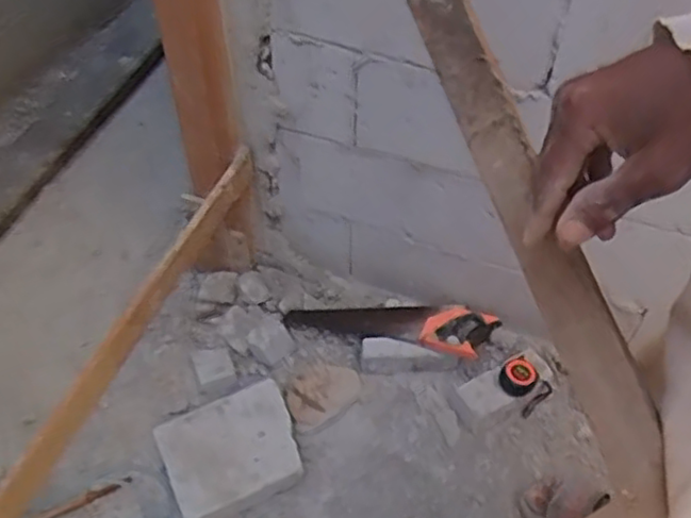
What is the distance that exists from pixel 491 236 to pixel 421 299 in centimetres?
23.0

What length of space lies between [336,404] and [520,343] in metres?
0.423

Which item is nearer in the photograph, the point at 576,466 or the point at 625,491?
the point at 625,491

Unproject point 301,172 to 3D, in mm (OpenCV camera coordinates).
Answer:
(-91, -180, 1485)

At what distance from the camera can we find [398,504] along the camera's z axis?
1330mm

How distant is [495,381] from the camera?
140.3 cm

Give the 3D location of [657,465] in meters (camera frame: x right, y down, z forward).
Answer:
(0.199, 0.132, 0.444)

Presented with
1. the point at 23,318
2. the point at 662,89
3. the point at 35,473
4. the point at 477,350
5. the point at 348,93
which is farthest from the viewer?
the point at 23,318

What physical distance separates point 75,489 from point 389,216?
79.7 cm

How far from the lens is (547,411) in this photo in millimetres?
1452

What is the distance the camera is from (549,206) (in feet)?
1.378

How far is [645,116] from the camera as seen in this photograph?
0.372 m

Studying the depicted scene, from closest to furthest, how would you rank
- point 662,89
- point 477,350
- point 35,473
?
point 662,89 < point 35,473 < point 477,350

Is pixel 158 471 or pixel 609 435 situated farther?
pixel 158 471

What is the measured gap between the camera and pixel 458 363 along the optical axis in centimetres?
147.3

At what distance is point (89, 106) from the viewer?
195.6 centimetres

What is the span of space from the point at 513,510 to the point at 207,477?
579 mm

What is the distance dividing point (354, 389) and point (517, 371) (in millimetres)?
335

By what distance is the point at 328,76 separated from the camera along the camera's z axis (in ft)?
4.102

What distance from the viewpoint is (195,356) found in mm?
1457

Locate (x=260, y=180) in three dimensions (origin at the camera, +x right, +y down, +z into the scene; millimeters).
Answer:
(-177, -163, 1474)

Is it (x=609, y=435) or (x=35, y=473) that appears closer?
(x=609, y=435)

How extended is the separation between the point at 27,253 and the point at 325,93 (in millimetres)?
888
